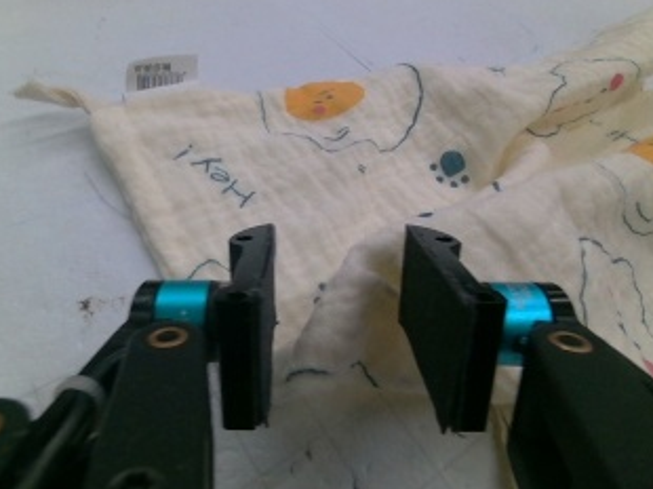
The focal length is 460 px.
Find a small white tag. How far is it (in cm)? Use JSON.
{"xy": [163, 70], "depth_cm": 21.1}
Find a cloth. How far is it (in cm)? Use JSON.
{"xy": [542, 159], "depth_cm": 18.0}
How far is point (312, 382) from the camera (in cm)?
11.4
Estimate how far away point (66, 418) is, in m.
0.058
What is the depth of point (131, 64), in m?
0.210
